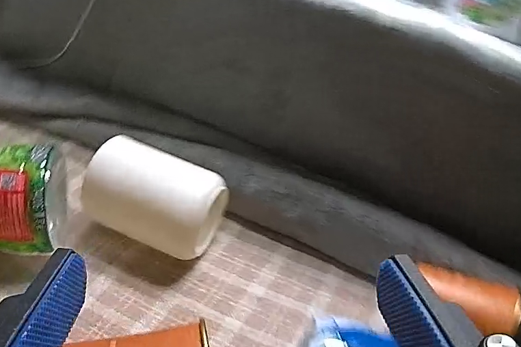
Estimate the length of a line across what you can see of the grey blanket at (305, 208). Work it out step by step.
True size ≈ 5.8 cm
Edges: (292, 240), (319, 177)
Apparent size = √((319 - 292)² + (240 - 177)²) = 69 px
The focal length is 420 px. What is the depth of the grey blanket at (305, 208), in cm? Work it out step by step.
Depth = focal length · true size / apparent size = 420 · 5.8 / 69 = 35.3 cm
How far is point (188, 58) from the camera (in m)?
0.382
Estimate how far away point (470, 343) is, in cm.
7.0
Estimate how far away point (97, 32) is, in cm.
41.9
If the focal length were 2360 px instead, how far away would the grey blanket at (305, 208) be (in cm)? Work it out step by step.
Depth = focal length · true size / apparent size = 2360 · 5.8 / 69 = 198.4 cm
